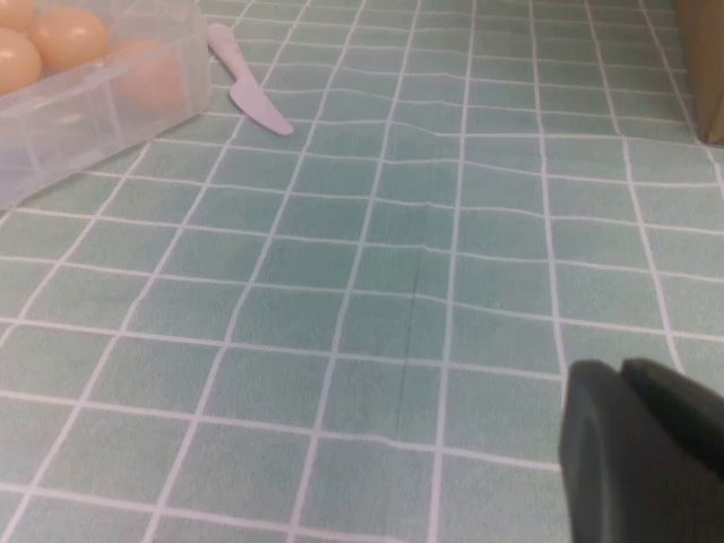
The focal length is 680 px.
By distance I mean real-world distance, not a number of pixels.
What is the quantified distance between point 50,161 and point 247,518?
0.234 meters

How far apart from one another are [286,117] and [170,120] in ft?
0.243

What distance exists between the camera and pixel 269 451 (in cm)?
25.6

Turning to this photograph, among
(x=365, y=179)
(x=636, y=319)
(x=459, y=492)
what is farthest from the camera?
(x=365, y=179)

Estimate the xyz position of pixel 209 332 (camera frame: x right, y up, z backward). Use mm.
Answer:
(-63, -23, -302)

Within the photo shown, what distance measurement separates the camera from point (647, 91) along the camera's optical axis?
18.41 inches

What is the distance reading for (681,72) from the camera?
48.8cm

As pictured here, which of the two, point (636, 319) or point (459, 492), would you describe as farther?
point (636, 319)

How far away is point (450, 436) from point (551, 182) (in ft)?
0.611

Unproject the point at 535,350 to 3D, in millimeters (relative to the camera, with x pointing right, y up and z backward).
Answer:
(78, -30, -292)

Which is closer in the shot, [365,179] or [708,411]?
[708,411]

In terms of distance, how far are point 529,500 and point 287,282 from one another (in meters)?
0.148

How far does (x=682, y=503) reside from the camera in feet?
0.218

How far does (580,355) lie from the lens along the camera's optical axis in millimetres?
290

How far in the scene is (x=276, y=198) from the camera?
1.243 ft

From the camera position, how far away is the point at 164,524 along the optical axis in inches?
9.25

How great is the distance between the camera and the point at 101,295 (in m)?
0.321

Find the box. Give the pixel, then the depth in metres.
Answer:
(92, 113), 0.371 metres
